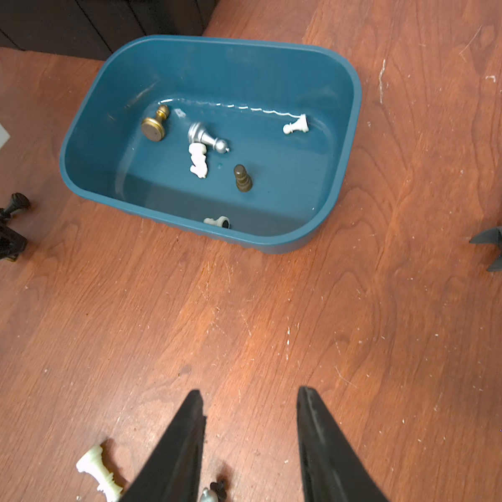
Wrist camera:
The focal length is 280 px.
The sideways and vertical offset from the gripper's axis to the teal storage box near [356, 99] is 7 cm to the right and 9 cm up.
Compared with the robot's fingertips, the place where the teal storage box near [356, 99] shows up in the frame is higher.
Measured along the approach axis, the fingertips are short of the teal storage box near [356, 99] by 17 cm.
